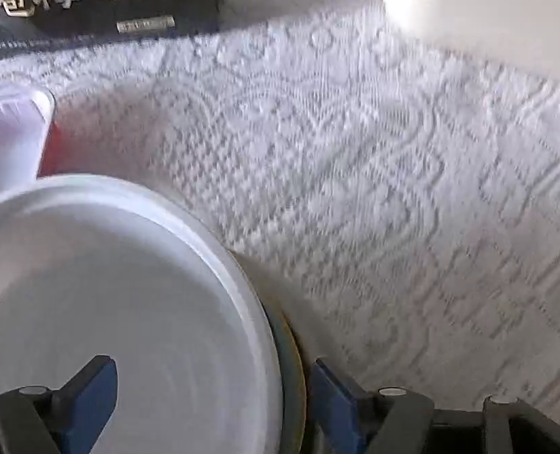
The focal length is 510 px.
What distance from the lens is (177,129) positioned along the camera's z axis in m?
0.348

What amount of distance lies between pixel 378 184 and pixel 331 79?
9.8 cm

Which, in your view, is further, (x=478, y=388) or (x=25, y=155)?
(x=25, y=155)

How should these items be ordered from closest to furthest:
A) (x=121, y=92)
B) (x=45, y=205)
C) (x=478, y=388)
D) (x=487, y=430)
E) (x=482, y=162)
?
(x=487, y=430)
(x=45, y=205)
(x=478, y=388)
(x=482, y=162)
(x=121, y=92)

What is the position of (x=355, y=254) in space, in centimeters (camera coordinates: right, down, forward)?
(4.5, 1.6, 29.9)

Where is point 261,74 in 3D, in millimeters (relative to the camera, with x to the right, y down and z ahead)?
(-12, -115, 371)

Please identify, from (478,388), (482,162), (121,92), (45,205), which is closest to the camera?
(45,205)

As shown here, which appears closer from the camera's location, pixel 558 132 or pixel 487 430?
pixel 487 430

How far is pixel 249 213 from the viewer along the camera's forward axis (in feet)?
1.025

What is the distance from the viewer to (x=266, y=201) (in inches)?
12.41

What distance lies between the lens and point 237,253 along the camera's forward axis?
29.9 centimetres

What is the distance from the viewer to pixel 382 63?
37.3 centimetres

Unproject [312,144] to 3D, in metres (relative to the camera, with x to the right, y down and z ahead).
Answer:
(0.022, -0.054, 0.334)

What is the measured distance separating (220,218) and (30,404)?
0.232 metres

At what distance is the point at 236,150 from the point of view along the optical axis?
13.26 inches

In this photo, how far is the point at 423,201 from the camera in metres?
0.314

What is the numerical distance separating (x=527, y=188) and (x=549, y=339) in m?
0.104

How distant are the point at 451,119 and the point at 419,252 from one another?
0.111 metres

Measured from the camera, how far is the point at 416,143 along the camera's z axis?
33.6cm

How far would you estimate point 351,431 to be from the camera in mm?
97

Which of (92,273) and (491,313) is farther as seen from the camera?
(491,313)

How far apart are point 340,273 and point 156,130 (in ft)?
0.541

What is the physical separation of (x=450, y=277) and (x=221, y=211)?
5.73 inches
